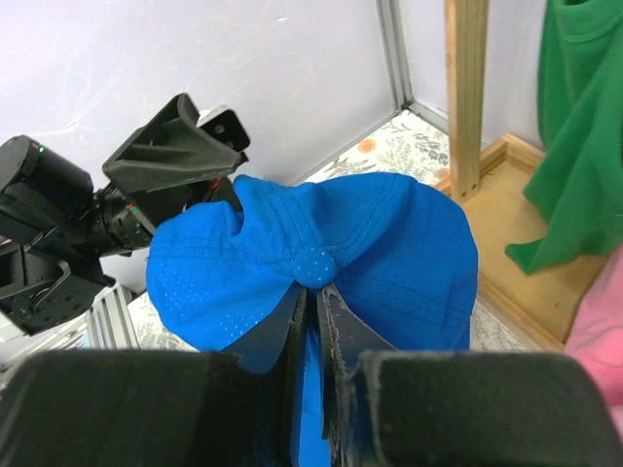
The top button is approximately 0.6 inches in width.
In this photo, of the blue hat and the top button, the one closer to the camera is the top button.
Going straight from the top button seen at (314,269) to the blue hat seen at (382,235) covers 1.5 inches.
